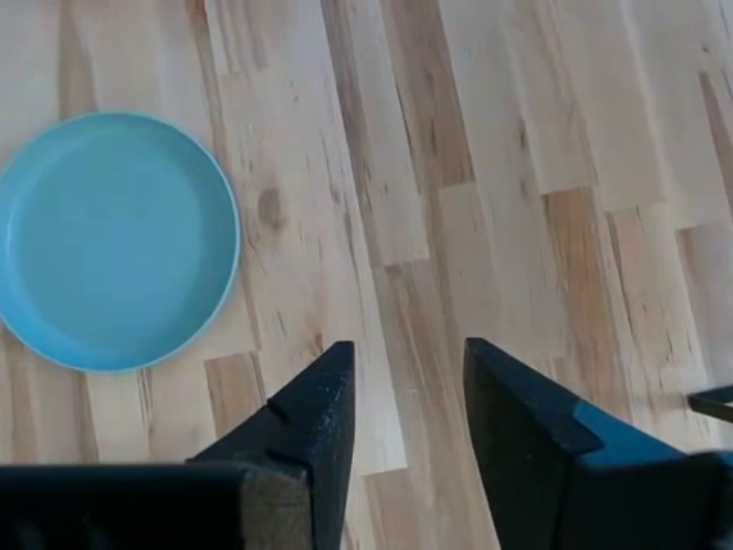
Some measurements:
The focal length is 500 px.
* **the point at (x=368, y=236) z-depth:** 36.6 cm
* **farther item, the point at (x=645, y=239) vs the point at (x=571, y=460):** the point at (x=645, y=239)
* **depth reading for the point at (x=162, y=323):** 36.0 cm
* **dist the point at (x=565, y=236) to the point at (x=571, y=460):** 33.0 cm
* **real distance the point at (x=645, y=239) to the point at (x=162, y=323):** 35.8 cm
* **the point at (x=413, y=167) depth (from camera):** 36.9 cm
